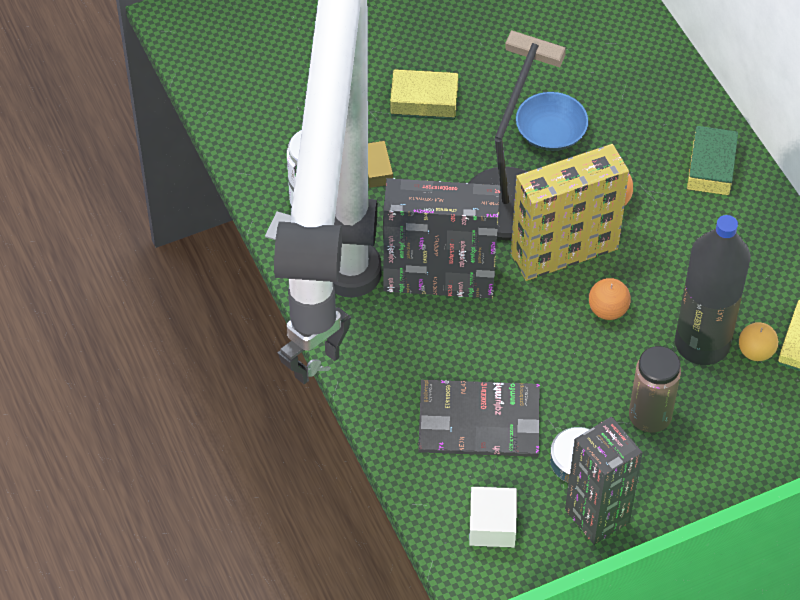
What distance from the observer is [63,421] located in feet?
13.895

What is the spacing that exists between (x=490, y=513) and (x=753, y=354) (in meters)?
0.505

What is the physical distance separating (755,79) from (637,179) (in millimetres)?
253

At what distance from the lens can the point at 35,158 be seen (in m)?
4.598

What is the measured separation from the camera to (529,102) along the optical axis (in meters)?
3.726

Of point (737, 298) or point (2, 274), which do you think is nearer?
point (737, 298)

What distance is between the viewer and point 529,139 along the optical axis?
3.673 meters

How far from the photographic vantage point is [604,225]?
3.515m

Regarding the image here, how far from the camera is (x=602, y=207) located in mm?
3471

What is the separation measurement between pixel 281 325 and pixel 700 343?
1.175 meters

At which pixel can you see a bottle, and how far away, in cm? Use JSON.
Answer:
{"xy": [712, 294], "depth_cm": 330.7}

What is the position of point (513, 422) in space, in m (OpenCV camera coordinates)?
(0.173, 0.187, 3.391)

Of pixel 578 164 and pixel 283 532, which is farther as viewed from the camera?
pixel 283 532

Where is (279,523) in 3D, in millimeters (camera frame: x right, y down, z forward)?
(-223, 414, 4111)

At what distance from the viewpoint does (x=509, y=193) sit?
11.912 feet

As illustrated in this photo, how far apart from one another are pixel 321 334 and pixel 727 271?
68.4 cm

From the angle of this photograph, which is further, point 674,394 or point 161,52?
point 161,52

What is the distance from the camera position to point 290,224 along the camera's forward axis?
2820 millimetres
